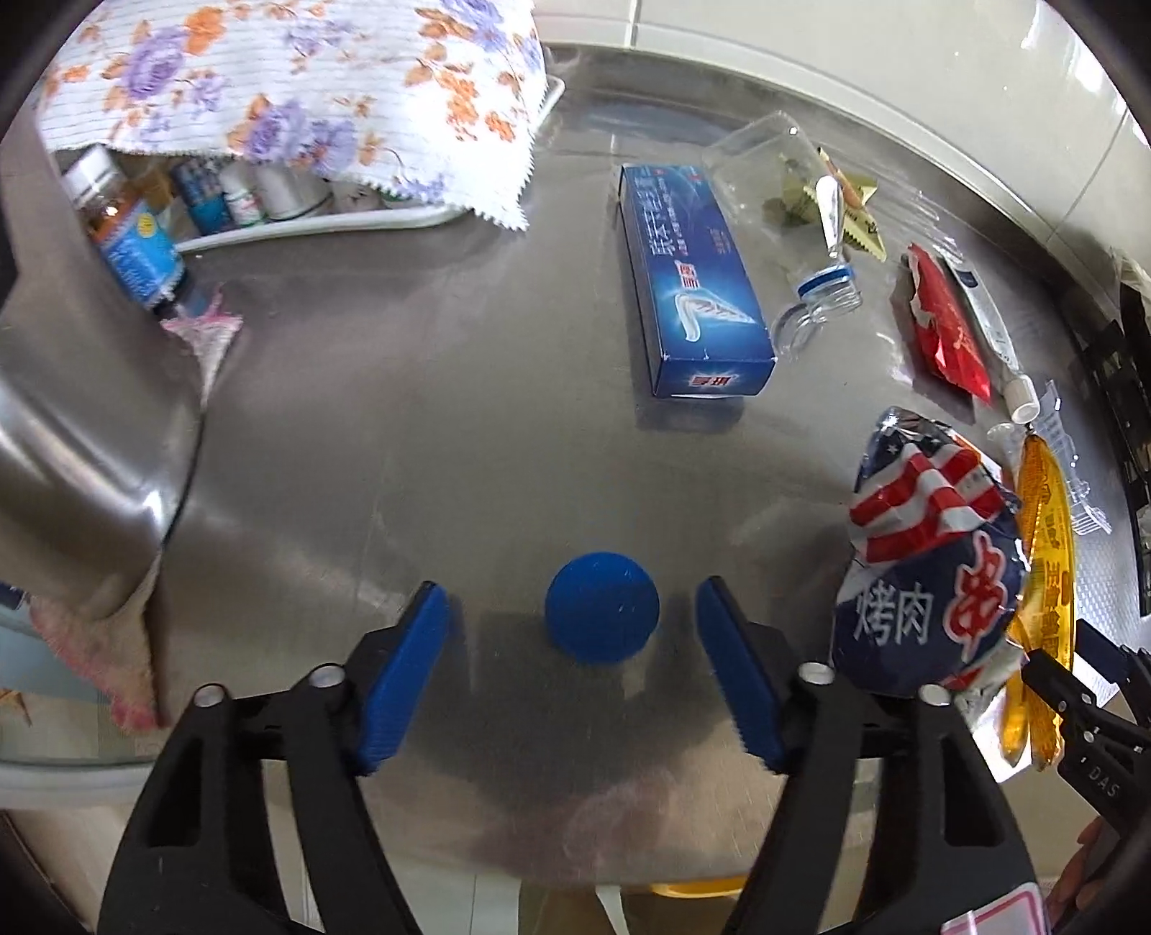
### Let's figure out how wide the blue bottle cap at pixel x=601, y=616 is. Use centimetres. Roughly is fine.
About 3 cm, judging by the image.

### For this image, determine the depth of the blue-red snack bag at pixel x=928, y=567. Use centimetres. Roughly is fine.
9 cm.

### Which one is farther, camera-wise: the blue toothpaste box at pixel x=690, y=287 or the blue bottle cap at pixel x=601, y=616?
The blue toothpaste box, it's more distant.

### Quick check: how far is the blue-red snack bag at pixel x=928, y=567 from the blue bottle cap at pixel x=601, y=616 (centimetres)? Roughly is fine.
Roughly 9 cm.

